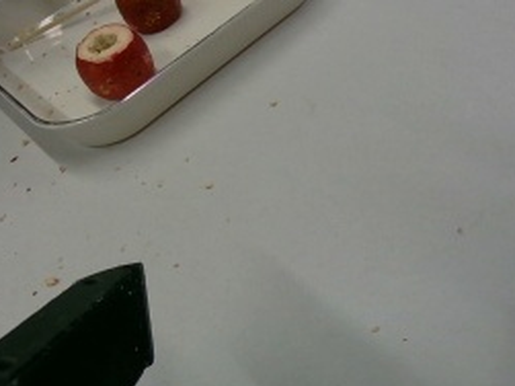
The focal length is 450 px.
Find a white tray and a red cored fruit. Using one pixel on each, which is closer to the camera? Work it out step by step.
White tray: pixel (27, 76), depth ~ 22.0 cm
Red cored fruit: pixel (111, 56), depth ~ 17.7 cm
Depths: 17.7 < 22.0
Closer to the camera: red cored fruit
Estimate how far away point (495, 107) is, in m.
0.152
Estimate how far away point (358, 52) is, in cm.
18.3
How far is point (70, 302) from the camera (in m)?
0.072
